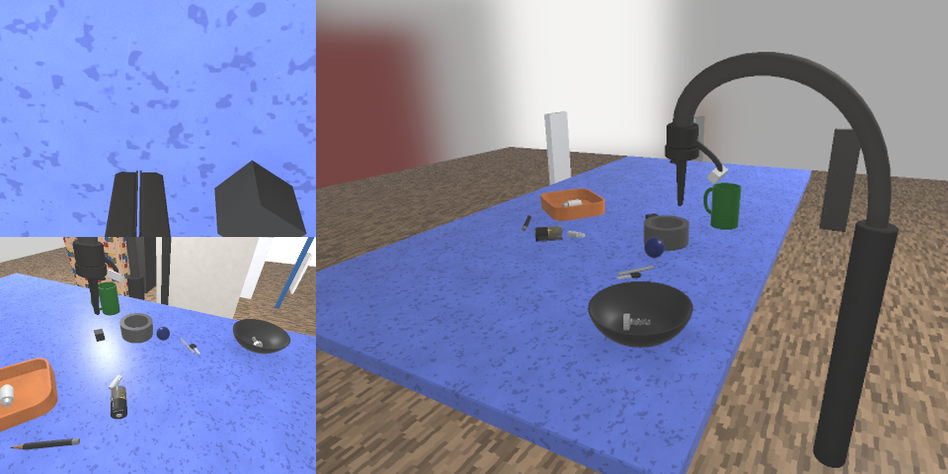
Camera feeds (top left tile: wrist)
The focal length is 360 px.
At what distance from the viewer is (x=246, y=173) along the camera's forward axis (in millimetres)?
176

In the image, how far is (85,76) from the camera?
0.156m

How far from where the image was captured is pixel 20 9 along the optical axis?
138 mm

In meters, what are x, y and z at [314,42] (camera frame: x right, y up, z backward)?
(0.059, 0.029, -0.138)

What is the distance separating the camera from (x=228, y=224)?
16.8cm

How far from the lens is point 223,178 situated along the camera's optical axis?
187mm

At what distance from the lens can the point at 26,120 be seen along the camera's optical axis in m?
0.174

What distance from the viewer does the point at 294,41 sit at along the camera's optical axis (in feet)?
0.455

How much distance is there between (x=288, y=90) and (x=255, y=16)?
0.037 metres

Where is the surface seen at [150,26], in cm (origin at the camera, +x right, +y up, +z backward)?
(-0.3, 3.6, -13.9)

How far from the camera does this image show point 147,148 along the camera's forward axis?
0.587 ft

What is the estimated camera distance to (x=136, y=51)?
14.6cm

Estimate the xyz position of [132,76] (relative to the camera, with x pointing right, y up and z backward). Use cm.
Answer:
(-1.1, 1.8, -15.4)
